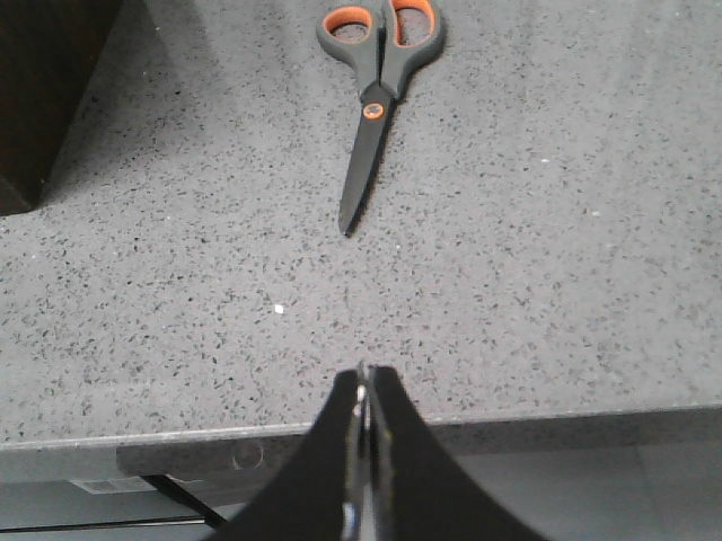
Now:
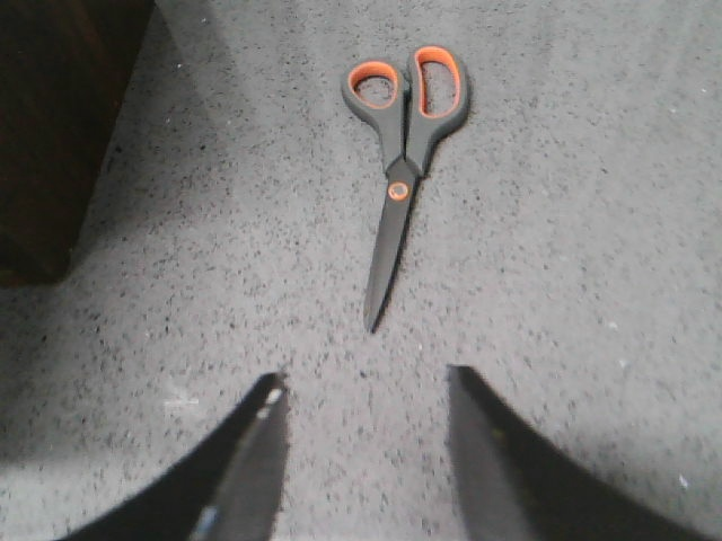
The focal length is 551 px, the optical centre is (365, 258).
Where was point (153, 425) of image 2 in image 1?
[118, 332]
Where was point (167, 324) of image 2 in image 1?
[136, 243]
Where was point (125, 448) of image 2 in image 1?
[87, 354]
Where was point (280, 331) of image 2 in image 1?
[252, 242]
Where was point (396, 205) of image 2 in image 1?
[371, 124]
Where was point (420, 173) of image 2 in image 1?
[395, 95]
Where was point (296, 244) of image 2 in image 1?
[270, 167]
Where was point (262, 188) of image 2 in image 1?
[236, 122]
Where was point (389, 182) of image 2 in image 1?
[364, 104]
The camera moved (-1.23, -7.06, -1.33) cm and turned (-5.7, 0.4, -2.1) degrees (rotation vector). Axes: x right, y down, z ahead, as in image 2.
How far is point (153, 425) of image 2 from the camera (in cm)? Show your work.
In image 1: (118, 332)
Lens distortion: small
Corrected for the turn = (118, 332) rotated by (5.7, -0.4, 2.1) degrees = (114, 268)
Parallax in y = 268 − 425 = -157 px
Pixels from centre = 268 − 258 = 10 px
Depth = (focal length × move down − pixels from centre × move ahead) ÷ parallax = (551 × (-7.06) − 10 × (-1.33)) ÷ (-157) = (-3890.06 − (-13.3)) ÷ (-157) = -3876.76 ÷ (-157) = 24.7 cm
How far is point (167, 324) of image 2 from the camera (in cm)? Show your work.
In image 1: (136, 243)
Lens distortion: small
Corrected for the turn = (136, 243) rotated by (5.7, -0.4, 2.1) degrees = (131, 179)
Parallax in y = 179 − 324 = -145 px
Pixels from centre = 179 − 258 = -79 px
Depth = (focal length × move down − pixels from centre × move ahead) ÷ parallax = (551 × (-7.06) − (-79) × (-1.33)) ÷ (-145) = (-3890.06 − 105.07) ÷ (-145) = -3995.13 ÷ (-145) = 27.6 cm
